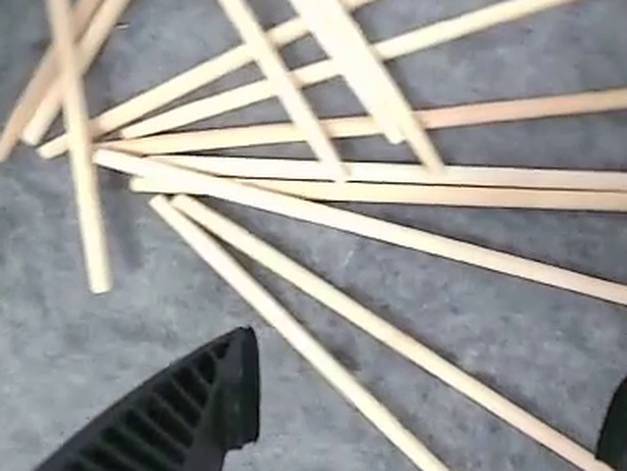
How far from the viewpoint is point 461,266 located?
0.226 m

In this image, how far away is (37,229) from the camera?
22.5 cm

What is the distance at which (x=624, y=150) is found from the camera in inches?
8.92

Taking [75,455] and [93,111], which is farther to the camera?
[93,111]

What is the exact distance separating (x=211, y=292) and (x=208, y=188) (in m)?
0.032

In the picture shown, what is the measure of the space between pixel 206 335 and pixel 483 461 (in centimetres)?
9.1

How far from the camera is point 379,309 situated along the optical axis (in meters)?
0.226

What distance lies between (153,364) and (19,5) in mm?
114

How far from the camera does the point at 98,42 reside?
0.220m

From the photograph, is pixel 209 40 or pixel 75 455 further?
pixel 209 40

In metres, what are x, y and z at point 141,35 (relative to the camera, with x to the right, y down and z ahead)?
(-0.051, -0.060, 0.223)

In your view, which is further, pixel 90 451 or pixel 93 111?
pixel 93 111

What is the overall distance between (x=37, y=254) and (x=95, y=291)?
25 millimetres

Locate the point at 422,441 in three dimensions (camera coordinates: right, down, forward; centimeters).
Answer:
(3.2, 6.2, 22.8)

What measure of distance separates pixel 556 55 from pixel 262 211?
9.9 cm

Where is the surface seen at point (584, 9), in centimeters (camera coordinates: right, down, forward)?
(8.0, -6.7, 22.5)

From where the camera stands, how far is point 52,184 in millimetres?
224

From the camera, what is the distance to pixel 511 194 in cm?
22.2

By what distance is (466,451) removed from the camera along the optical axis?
0.748 feet

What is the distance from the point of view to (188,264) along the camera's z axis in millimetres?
225

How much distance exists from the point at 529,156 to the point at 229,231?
0.301 ft
